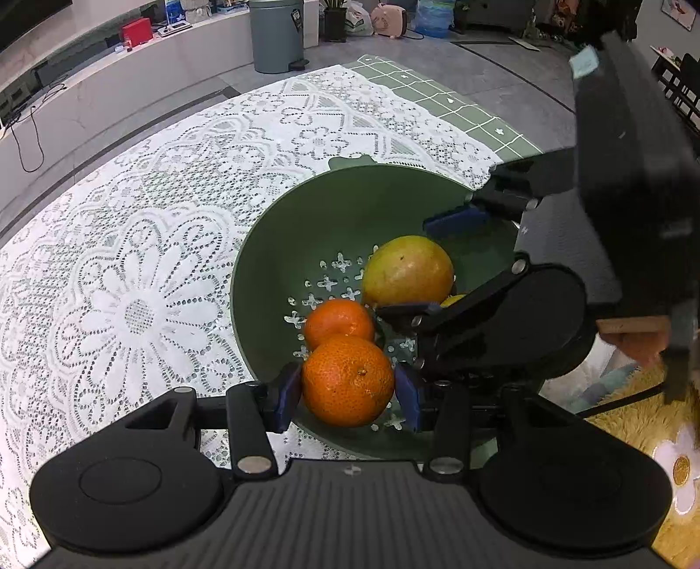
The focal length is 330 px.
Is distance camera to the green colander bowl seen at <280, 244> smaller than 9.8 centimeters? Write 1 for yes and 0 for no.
0
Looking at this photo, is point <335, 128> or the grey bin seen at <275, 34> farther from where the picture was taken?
The grey bin seen at <275, 34>
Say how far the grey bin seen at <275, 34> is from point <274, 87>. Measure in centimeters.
107.6 centimeters
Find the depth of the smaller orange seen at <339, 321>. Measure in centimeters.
20.8 centimeters
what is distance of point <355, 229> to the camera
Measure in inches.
10.2 inches
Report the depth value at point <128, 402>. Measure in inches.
8.2 inches
